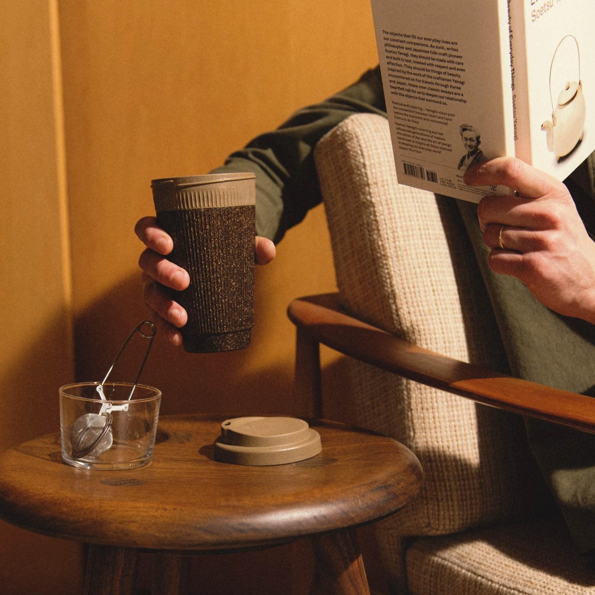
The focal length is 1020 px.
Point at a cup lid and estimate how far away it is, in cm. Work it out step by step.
Location: (266, 441)
Opposite edges: (215, 443), (319, 439)
Span in the image = √((319 − 215)² + (443 − 439)²) = 104 px
Actual span ≈ 9.2 cm
Distance = focal length × actual span ÷ span in the image = 1020 × 9.2 ÷ 104 = 90.2 cm
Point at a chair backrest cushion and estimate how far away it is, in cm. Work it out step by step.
Location: (431, 313)
Opposite edges: (350, 117), (484, 521)
Span in the image = √((484 − 350)² + (521 − 117)²) = 426 px
Actual span ≈ 46.1 cm
Distance = focal length × actual span ÷ span in the image = 1020 × 46.1 ÷ 426 = 110.4 cm
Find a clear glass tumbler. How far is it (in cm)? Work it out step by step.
Location: (108, 424)
Opposite edges: (61, 427), (156, 422)
Span in the image = √((156 − 61)² + (427 − 422)²) = 95 px
Actual span ≈ 8.1 cm
Distance = focal length × actual span ÷ span in the image = 1020 × 8.1 ÷ 95 = 87.0 cm
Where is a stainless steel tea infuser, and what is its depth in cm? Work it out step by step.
Location: (101, 422)
Opposite edges: (78, 458), (151, 322)
Span in the image = √((151 − 78)² + (458 − 322)²) = 154 px
Actual span ≈ 12.9 cm
Distance = focal length × actual span ÷ span in the image = 1020 × 12.9 ÷ 154 = 85.4 cm
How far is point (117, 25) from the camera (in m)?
1.32
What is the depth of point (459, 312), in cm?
111.5
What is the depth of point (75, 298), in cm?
136.7
